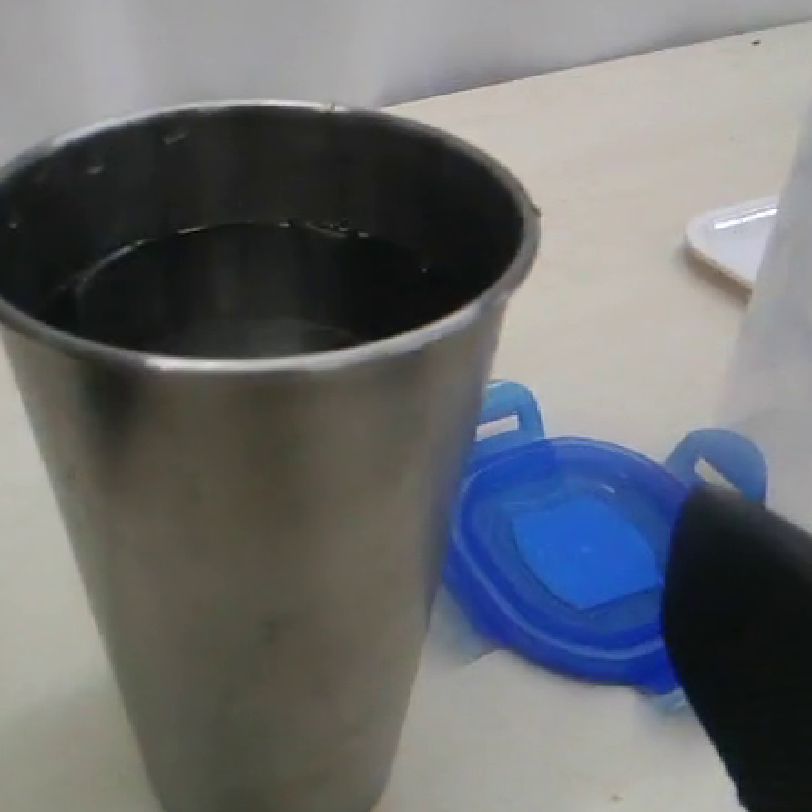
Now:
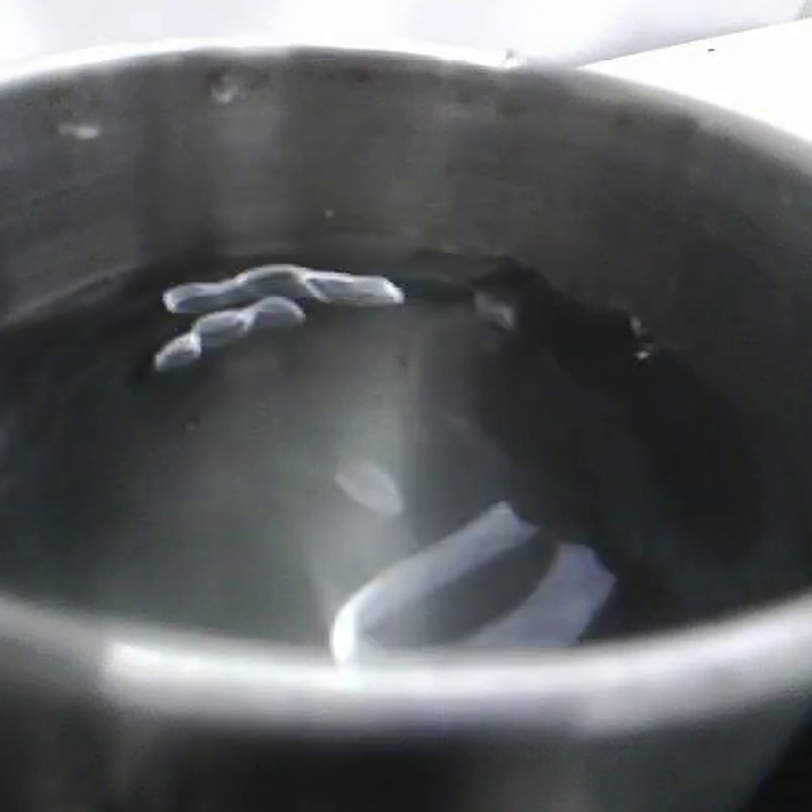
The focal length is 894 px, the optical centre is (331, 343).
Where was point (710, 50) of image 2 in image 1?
[759, 39]
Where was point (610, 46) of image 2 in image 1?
[660, 36]
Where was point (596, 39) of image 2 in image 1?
[645, 29]
